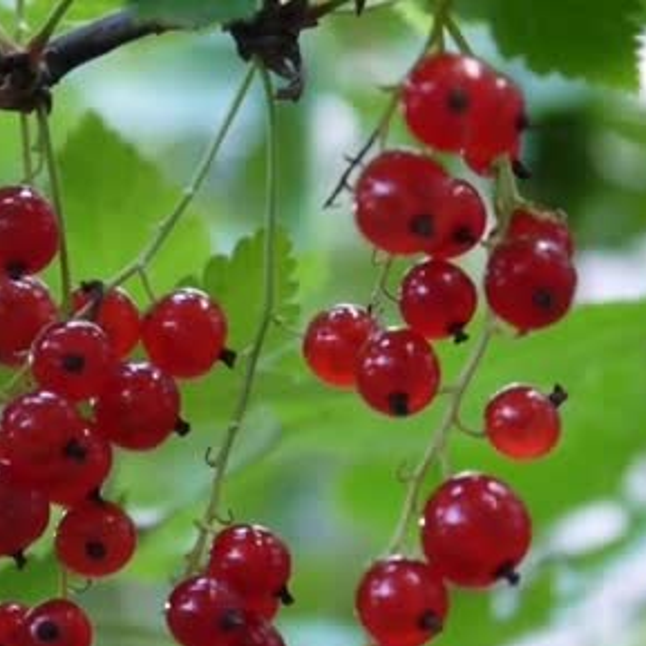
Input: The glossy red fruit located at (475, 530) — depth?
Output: Roughly 240 mm from the viewpoint.
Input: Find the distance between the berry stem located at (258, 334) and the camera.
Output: 250 mm or so.
